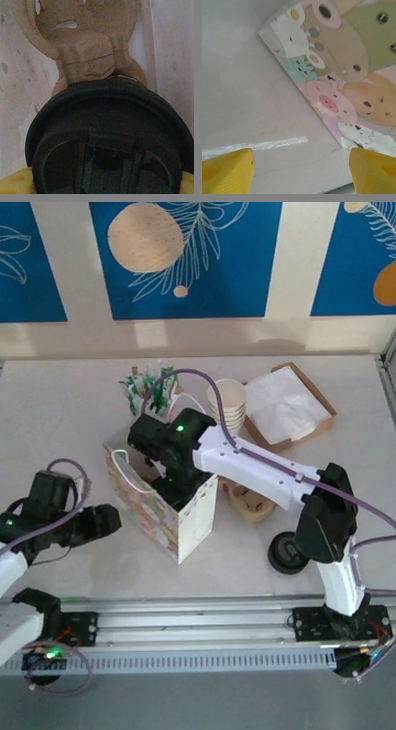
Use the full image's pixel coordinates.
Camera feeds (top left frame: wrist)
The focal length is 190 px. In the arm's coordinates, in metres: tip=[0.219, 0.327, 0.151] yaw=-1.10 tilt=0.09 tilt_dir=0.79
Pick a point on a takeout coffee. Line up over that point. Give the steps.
Takeout coffee: at (111, 161)
Going straight down, the gripper lands at: (108, 180)
Error right in the image: about 0.001 m
Error up in the image: about 0.017 m
Image right, in the arm's axes = (cos(yaw), sin(yaw)) = (cos(-1.10), sin(-1.10)) = (0.454, -0.891)
Image up, in the arm's axes = (-sin(yaw), cos(yaw)) = (0.891, 0.454)
Move = error right * image right + error up * image up = 0.001 * (0.454, -0.891) + 0.017 * (0.891, 0.454) = (0.016, 0.007) m
New position = tip + move = (0.219, 0.327) + (0.016, 0.007) = (0.235, 0.334) m
Distance to move = sqrt(0.016^2 + 0.007^2) = 0.017 m
Already lined up (within 0.02 m)? 0.017 < 0.02, so yes
